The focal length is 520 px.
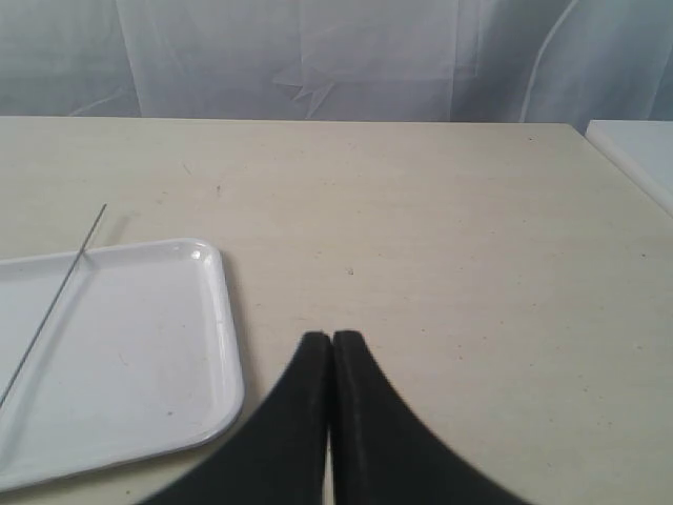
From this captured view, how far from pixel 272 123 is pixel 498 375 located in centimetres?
44.0

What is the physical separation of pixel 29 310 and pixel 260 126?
36.0 cm

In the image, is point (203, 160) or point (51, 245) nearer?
point (51, 245)

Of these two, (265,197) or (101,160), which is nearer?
(265,197)

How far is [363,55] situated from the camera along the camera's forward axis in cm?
73.6

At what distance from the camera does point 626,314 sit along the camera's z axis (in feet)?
1.261

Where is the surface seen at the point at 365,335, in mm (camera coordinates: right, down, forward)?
(21, 72, 357)

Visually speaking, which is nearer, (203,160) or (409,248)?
(409,248)

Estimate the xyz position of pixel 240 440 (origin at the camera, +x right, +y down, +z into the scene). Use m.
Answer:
(-0.013, 0.029, 0.073)

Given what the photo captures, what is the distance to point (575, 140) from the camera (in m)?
0.639

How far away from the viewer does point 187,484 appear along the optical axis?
62 mm

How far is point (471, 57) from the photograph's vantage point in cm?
73.9

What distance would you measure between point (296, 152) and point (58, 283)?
0.952 ft

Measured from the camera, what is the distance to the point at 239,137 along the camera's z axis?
622 millimetres

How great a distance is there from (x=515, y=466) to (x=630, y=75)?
67.9 cm

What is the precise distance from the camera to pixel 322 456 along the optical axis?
73mm

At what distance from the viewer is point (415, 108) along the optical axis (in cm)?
78.1

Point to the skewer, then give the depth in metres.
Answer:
[58,296], 0.380 metres
